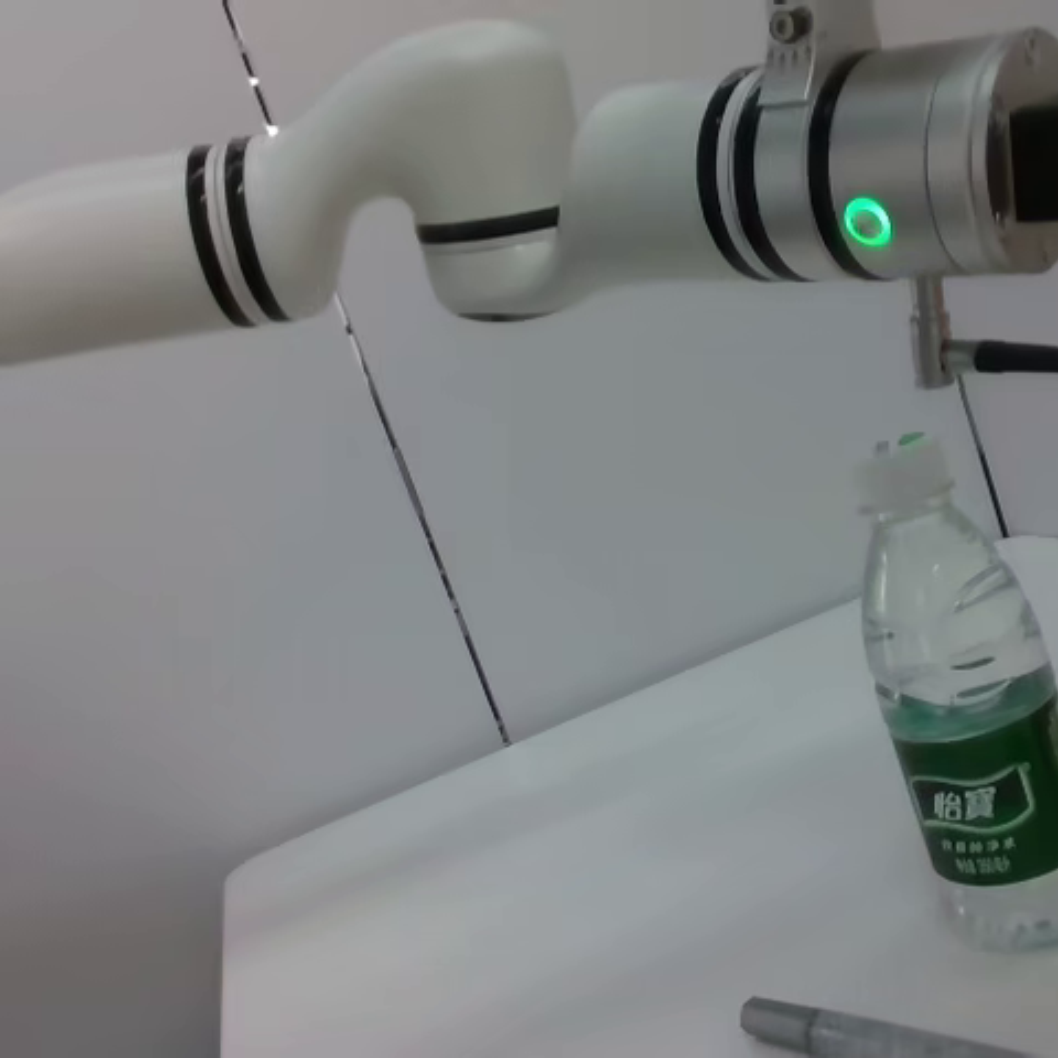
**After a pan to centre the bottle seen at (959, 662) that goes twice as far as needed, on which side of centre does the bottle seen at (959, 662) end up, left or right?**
left

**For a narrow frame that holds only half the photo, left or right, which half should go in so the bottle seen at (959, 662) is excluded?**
left

